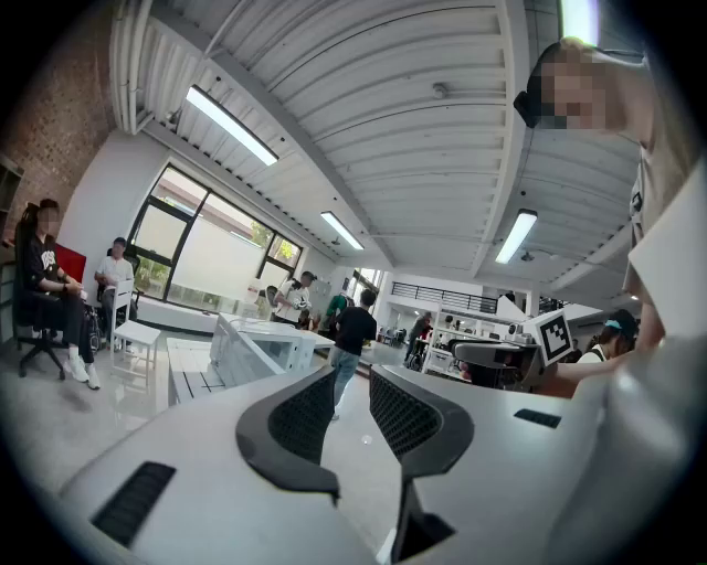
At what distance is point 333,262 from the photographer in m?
5.22

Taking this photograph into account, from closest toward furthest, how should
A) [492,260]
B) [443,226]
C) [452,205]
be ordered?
1. [452,205]
2. [443,226]
3. [492,260]

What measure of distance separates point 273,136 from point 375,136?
4.033ft

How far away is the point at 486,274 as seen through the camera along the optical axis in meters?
3.34

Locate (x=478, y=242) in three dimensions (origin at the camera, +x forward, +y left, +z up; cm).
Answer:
(220.0, -193.9, 64.6)

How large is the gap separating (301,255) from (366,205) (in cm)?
262.4

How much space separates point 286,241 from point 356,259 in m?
2.03

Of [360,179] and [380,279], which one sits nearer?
[360,179]

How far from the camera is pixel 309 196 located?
2664 mm

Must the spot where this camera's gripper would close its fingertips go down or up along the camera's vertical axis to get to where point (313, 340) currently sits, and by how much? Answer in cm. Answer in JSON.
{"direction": "down", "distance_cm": 27.2}

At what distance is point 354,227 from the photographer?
131.43 inches

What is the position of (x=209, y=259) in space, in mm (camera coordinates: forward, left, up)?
(2658, 2825, 468)

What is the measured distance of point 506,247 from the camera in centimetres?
178.5

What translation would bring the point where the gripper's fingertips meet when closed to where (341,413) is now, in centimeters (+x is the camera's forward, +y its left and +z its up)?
(181.9, 16.8, -170.8)

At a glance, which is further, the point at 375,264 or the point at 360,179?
the point at 375,264

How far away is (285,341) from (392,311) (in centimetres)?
605.0

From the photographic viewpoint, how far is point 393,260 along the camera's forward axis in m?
4.26

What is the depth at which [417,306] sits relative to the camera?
6.14 meters

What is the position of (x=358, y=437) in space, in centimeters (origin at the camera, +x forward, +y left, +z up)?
(152.1, -5.4, -177.9)

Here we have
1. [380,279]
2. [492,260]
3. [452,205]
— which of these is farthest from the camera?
[380,279]

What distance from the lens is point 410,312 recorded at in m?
6.42

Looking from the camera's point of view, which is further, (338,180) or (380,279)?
(380,279)

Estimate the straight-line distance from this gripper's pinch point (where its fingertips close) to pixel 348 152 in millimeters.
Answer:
2176

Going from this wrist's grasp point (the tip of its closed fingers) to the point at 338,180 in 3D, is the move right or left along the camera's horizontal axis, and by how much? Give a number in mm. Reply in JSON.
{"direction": "left", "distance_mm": 211}

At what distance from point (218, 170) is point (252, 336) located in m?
3.28

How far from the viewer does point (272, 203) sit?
10.369 ft

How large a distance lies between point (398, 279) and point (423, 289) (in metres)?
1.14
